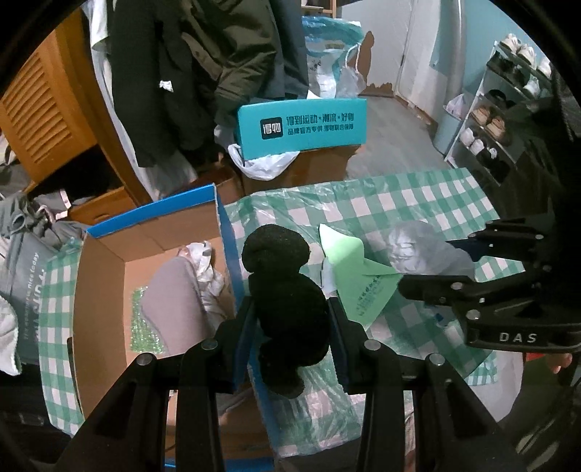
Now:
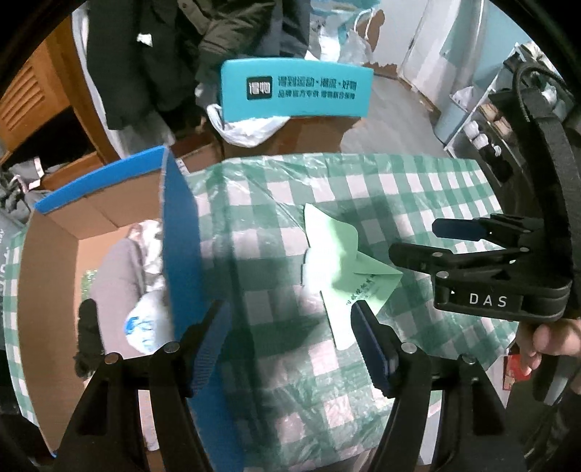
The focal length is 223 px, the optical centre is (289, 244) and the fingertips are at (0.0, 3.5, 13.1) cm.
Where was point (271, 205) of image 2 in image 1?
[292, 227]
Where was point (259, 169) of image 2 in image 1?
[281, 199]
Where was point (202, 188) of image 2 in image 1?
[236, 217]
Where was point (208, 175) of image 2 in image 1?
[239, 206]
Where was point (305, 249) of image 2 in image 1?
[322, 259]
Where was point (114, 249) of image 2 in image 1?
[165, 267]
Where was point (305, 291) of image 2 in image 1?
[324, 291]
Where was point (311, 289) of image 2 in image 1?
[329, 290]
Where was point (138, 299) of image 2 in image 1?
[199, 304]
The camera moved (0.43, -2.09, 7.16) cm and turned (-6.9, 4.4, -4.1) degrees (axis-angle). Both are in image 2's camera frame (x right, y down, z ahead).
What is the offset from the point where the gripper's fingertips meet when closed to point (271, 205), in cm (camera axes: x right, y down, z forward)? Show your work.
In image 1: (292, 227)
Lens distortion: small
With the camera's turn undone = (292, 227) rotated by (6.9, -4.4, 4.1) degrees = (277, 199)
Disparity in x = 277 - 271 = 6 px, too small to triangulate
Estimated depth ≈ 27.3 cm
Right of the camera ≈ -2.3 cm
Down from the camera ≈ -4.9 cm
Offset = (right, down, depth) - fingertips = (-2.3, -4.9, 27.3) - (0.0, 3.5, 13.1) = (-2.3, -8.4, 14.2) cm
Between the fingers? no
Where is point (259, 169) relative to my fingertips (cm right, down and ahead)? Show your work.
In image 1: (281, 199)
Lens distortion: small
With the camera's turn undone = (281, 199) rotated by (6.9, -4.4, 4.1) degrees = (268, 169)
Disparity in x = 268 - 259 = 9 px, too small to triangulate
Estimated depth ≈ 28.4 cm
Right of the camera ≈ -3.9 cm
Down from the camera ≈ -10.0 cm
Offset = (right, down, depth) - fingertips = (-3.9, -10.0, 28.4) - (0.0, 3.5, 13.1) = (-3.9, -13.5, 15.3) cm
Between the fingers? no
